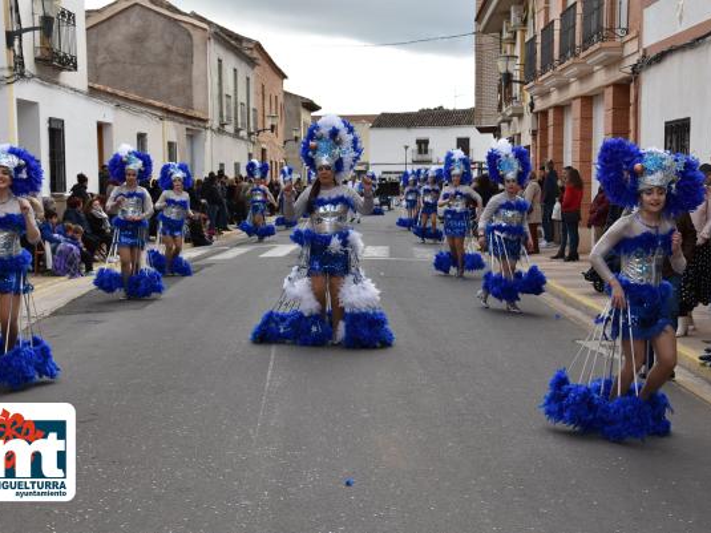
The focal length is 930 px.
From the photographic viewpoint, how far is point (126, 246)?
43.0 feet

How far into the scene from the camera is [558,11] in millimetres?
25873

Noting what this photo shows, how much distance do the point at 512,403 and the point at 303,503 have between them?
2742 mm

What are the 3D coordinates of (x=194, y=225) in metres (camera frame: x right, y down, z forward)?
(-4.23, -1.08, 24.48)

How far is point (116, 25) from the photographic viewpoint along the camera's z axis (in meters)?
40.5

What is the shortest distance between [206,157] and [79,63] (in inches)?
585

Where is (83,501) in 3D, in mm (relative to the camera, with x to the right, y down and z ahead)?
(-1445, 1248, 4938)

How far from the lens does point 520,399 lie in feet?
24.2

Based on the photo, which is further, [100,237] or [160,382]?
[100,237]

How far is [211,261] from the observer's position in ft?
63.6

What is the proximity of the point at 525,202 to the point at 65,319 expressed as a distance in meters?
6.09

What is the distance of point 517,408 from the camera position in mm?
7057

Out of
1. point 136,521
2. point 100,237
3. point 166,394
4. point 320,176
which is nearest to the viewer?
point 136,521

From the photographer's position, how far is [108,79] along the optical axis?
134 feet

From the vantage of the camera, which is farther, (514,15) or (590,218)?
(514,15)

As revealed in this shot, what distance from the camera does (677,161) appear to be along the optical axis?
6451mm

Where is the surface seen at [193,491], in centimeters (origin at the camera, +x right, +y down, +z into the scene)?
(-89, 123, 509)

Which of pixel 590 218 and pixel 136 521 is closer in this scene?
pixel 136 521

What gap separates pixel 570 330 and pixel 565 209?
7.43 m

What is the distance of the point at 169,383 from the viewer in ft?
25.4

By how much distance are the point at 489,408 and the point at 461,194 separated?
30.4ft

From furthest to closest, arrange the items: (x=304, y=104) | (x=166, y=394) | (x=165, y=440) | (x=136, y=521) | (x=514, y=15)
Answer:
(x=304, y=104), (x=514, y=15), (x=166, y=394), (x=165, y=440), (x=136, y=521)

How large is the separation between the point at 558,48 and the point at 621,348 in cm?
1964
